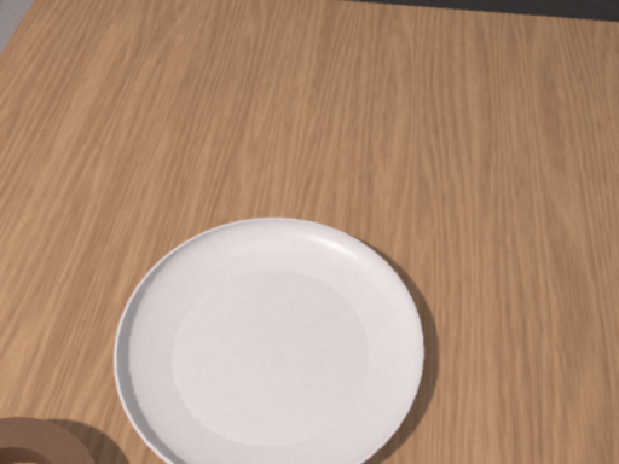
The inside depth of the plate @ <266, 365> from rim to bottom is 1.8 centimetres.
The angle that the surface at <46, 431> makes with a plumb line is 90 degrees.
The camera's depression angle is 52 degrees.
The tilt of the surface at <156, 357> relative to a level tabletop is 14 degrees.
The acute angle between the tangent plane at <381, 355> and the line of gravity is 76 degrees.
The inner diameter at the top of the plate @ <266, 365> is 18.7 centimetres.
